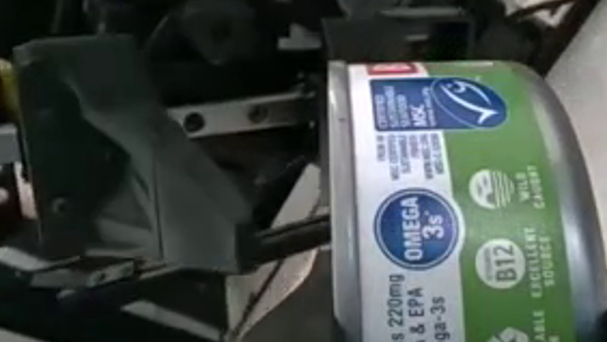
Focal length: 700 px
- Which one is more distant from the lens: the can @ (x=459, y=304) or the surface at (x=278, y=147)?
= surface at (x=278, y=147)
- depth from camera for the surface at (x=429, y=158)
(in inches) Just the number.
= 3.4
- what's the gap in depth from the surface at (x=448, y=267) to the surface at (x=252, y=16)
(in inches) Just the number.
= 5.0
- Tell me the distance from the viewpoint to the surface at (x=351, y=233). (in inches) Just the number.
= 3.3
- Let me know the depth of the surface at (x=502, y=338). (in inches) Just the number.
= 3.1
